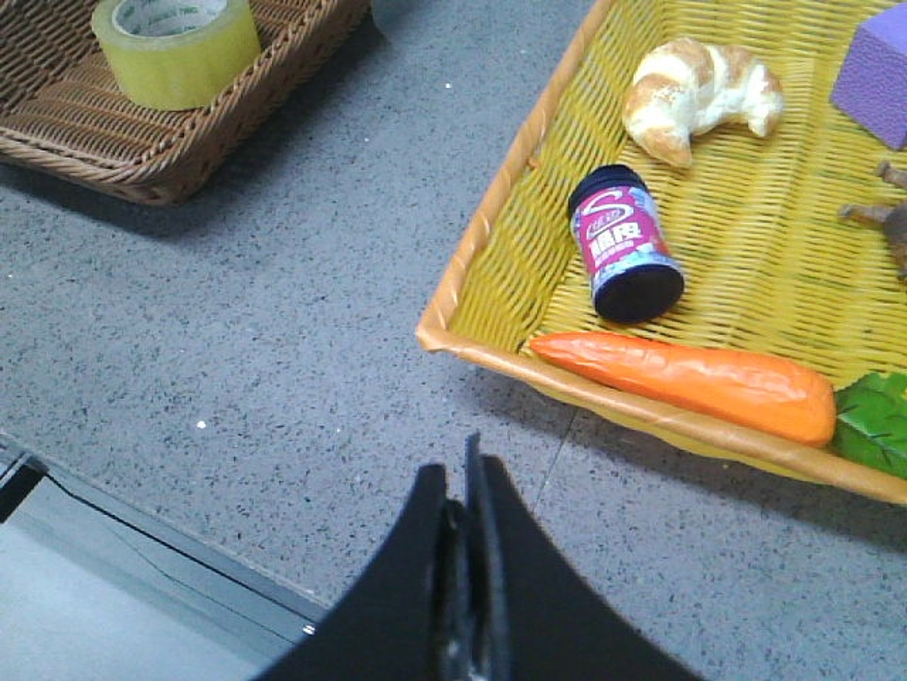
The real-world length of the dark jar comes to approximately 9.0 cm.
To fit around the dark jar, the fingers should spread 4.1 cm.
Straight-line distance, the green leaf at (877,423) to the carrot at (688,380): 7.9 cm.
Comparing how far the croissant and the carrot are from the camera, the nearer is the carrot.
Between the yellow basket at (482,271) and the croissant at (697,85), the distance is 20.3 cm.
